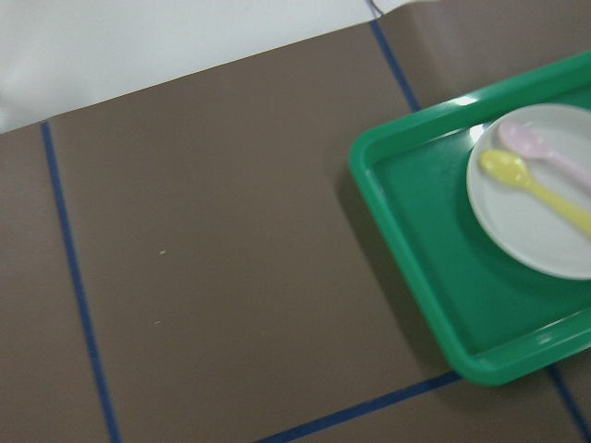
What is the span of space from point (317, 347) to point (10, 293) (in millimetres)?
318

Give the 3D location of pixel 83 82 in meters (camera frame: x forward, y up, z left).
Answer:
(0.501, 0.165, 0.248)

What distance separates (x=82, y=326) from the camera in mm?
425

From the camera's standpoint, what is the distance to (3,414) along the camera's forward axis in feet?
1.35

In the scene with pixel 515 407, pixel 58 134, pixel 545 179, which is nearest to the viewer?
pixel 515 407

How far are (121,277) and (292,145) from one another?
8.75 inches

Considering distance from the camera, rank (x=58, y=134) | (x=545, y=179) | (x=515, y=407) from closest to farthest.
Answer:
(x=515, y=407), (x=545, y=179), (x=58, y=134)

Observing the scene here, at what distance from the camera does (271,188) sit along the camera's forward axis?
1.463 feet

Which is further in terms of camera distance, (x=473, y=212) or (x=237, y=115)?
(x=237, y=115)

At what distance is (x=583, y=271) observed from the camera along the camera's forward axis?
391 millimetres

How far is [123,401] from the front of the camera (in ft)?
1.33

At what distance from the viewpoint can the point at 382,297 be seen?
41.0 cm

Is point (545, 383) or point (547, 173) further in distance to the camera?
point (547, 173)

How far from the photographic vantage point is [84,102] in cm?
49.5

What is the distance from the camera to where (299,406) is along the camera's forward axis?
0.39 meters

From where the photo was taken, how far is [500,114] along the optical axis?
447 mm

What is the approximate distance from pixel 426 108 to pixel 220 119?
217 millimetres

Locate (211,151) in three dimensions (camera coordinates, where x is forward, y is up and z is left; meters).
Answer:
(0.461, 0.077, 0.090)

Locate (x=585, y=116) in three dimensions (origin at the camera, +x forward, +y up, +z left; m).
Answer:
(0.431, 0.108, -0.293)

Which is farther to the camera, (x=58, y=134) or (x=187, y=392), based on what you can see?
(x=58, y=134)

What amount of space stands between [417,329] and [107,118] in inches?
15.73

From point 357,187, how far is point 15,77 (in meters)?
0.43

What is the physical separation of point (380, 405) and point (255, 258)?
0.589ft
